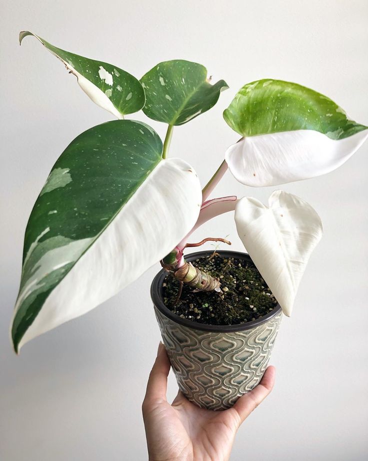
Who is nearer to the camera, the heart-shaped leaf at x=101, y=224 or the pot rim at x=195, y=324? the heart-shaped leaf
How far apart are the surface at x=163, y=213 and the patterned planter at x=215, y=350 in real space, point to point? 18 cm
Between the pot rim at x=195, y=324 and the heart-shaped leaf at x=101, y=224, how far is it? 17 cm
How far is the patterned planter at x=215, y=350 from me, looking through this camera? 52 cm
Depth estimate for the surface at x=36, y=26, please. 62 cm
Can you estimate how far the surface at x=265, y=35 is from the surface at x=36, y=26? 25 cm
Estimate the camera's range to the surface at x=265, y=35. 64 cm
